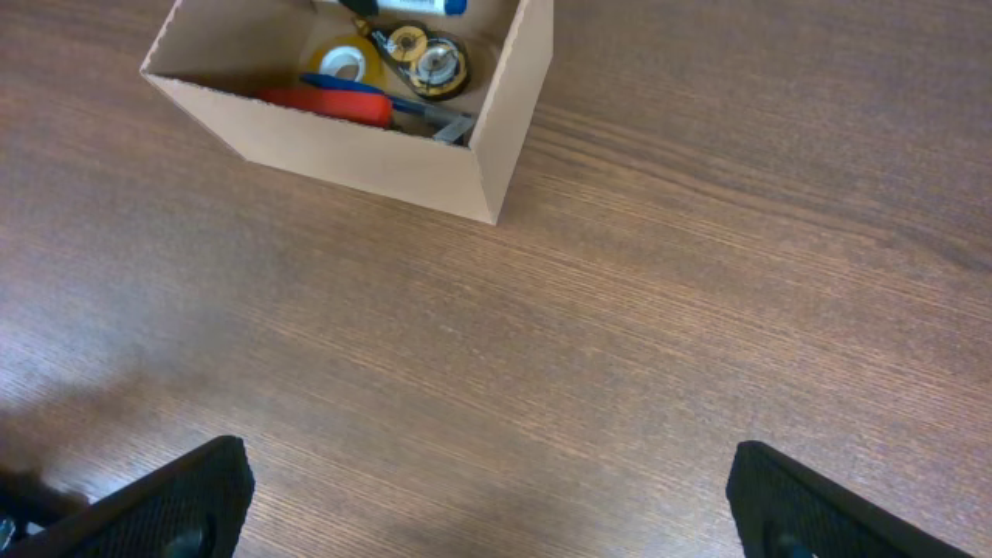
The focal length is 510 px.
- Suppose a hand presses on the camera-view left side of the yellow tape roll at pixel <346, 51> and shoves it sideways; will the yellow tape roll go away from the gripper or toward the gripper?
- Toward the gripper
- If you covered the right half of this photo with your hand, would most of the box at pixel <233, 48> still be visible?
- Yes
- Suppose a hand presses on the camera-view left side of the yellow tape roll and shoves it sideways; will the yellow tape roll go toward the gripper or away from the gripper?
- Toward the gripper
